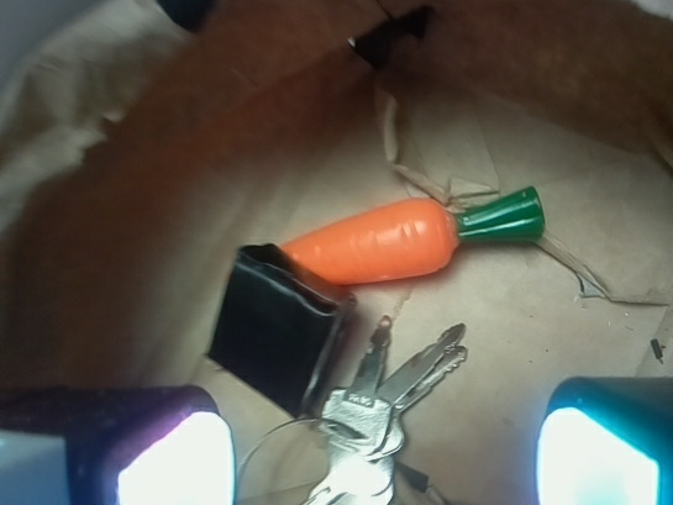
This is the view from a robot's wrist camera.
the black box @ 274,329 how wide
Report lengths in millimeters.

50

Report the depth value at the black box @ 274,329. Report lengths in millimeters.

144

depth from camera for the orange carrot @ 377,243
Report lengths in millimeters.

151

